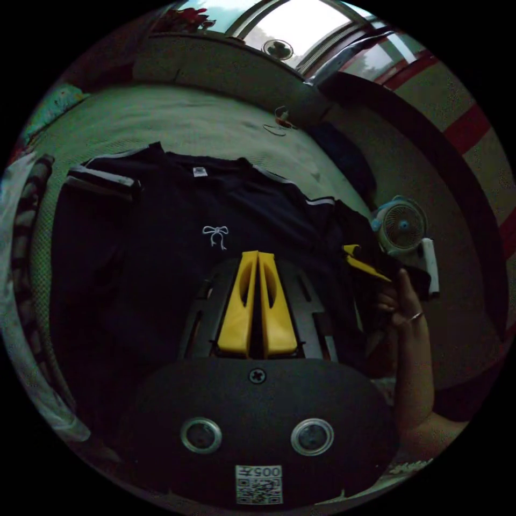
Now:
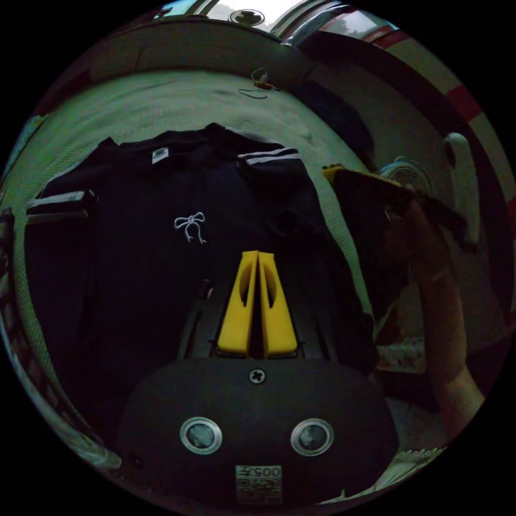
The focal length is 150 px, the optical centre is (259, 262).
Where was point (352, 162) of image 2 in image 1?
[354, 201]
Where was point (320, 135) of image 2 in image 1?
[328, 175]
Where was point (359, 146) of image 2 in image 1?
[362, 187]
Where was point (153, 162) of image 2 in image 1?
[194, 176]
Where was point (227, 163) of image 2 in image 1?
[252, 194]
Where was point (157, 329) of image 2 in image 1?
[175, 311]
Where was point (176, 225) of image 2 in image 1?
[204, 231]
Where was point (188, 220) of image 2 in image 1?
[214, 229]
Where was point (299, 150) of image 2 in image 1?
[308, 188]
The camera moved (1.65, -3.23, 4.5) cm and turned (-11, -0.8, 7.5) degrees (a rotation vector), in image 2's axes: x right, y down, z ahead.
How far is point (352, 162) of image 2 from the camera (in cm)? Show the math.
Same point in image 1: (354, 201)
Lens distortion: too large to triangulate
Estimated depth: about 64.3 cm
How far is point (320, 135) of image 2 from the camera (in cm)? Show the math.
Same point in image 1: (328, 175)
Lens distortion: too large to triangulate
Estimated depth: about 54.1 cm
